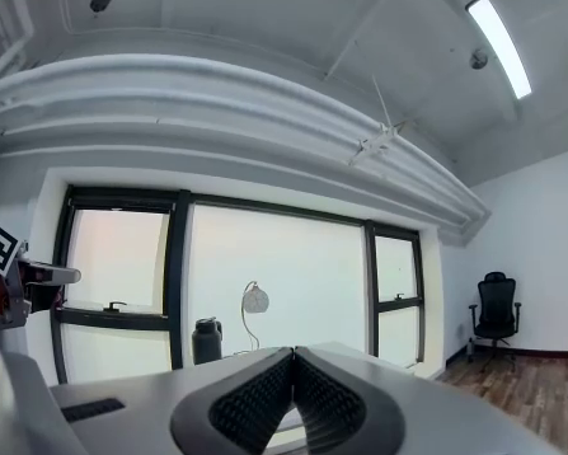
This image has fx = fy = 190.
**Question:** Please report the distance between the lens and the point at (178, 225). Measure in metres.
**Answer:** 1.223 metres, roughly.

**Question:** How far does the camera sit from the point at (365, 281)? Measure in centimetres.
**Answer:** Around 173.8 centimetres.

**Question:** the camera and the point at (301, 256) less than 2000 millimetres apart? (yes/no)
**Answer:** yes

